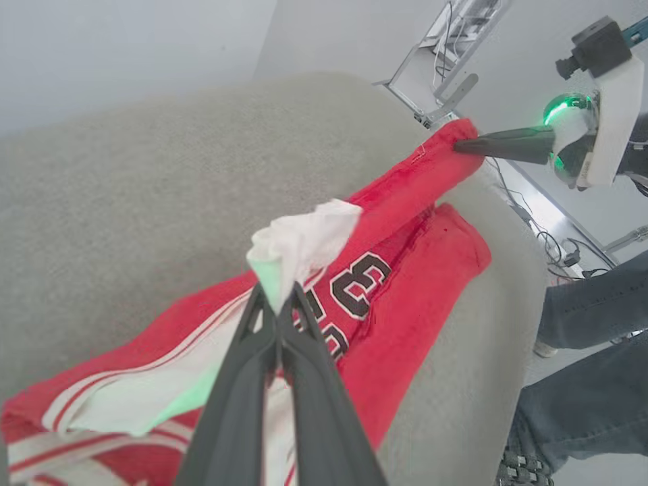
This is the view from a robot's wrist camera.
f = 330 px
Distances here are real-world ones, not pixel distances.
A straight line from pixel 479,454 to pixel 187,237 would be 31 cm long.
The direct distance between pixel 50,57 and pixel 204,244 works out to 29 cm.
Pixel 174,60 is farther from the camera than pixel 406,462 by 18 cm.
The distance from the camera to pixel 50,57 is 32 cm.
